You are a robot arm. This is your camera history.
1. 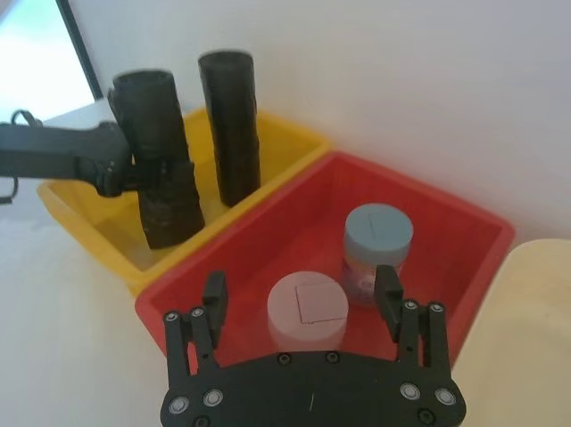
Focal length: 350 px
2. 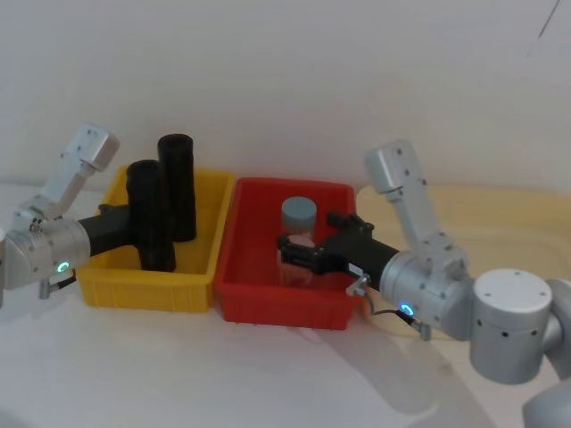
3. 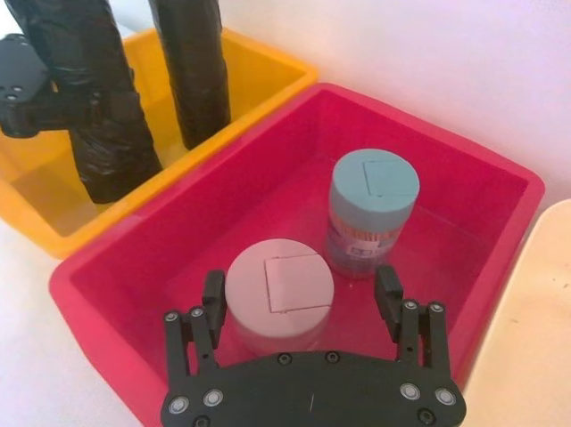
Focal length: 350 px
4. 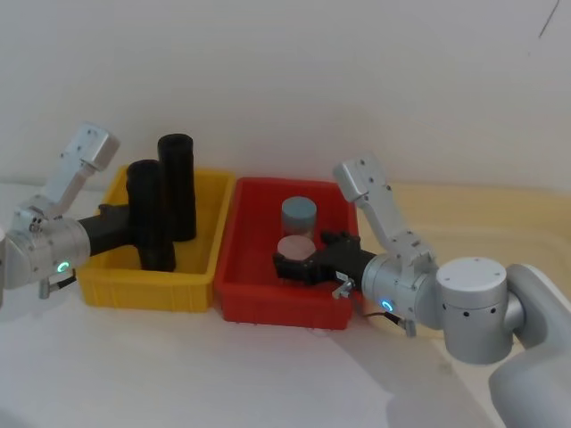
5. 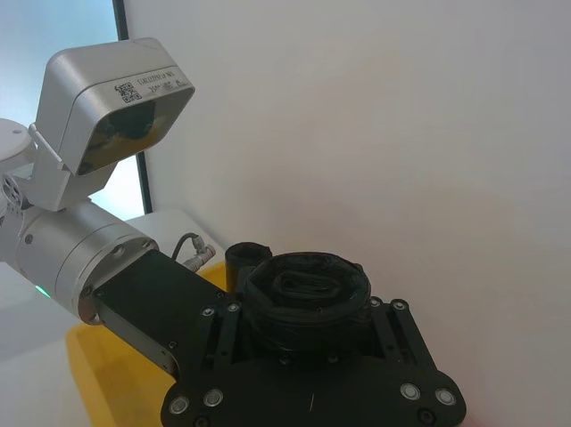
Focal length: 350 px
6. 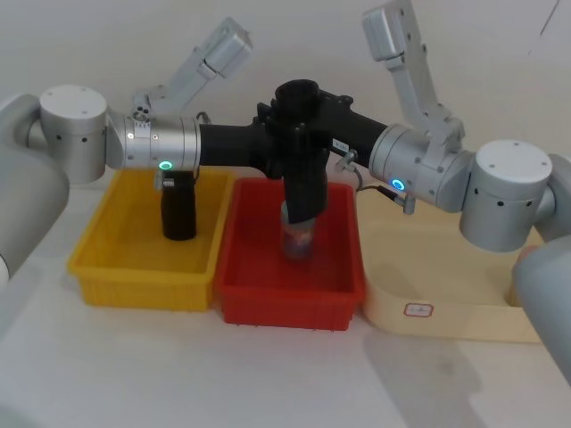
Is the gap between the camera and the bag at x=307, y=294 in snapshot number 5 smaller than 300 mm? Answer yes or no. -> yes
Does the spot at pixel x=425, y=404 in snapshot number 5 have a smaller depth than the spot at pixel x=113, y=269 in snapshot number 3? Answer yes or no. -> yes
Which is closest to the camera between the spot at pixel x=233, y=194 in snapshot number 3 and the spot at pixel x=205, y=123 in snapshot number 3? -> the spot at pixel x=233, y=194 in snapshot number 3
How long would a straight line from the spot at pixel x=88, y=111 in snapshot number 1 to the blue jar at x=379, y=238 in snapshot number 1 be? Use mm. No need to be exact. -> roughly 556 mm
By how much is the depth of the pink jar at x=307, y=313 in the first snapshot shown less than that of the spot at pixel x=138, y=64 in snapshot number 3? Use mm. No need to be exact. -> 136 mm
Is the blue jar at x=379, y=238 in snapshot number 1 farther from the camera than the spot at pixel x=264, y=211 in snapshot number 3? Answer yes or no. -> no
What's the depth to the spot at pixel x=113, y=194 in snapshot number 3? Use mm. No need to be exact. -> roughly 280 mm
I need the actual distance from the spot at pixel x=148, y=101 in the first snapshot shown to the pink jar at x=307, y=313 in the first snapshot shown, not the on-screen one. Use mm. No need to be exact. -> roughly 197 mm
